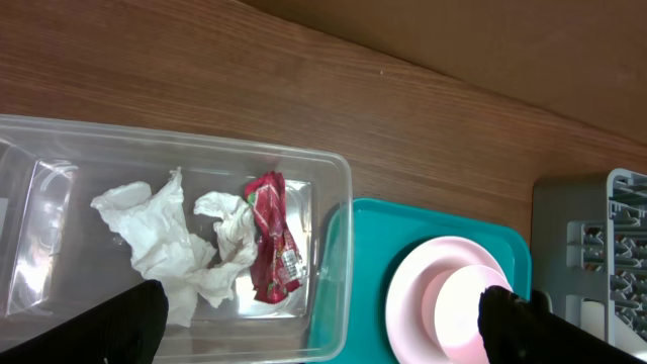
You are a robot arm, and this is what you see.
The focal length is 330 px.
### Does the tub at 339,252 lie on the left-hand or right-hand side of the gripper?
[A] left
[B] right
[B] right

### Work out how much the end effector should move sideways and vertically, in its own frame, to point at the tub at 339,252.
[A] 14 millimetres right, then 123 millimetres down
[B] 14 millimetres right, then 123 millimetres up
[A] 14 millimetres right, then 123 millimetres down

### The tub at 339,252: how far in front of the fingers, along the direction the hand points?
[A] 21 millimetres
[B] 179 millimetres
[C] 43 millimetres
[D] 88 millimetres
[B] 179 millimetres

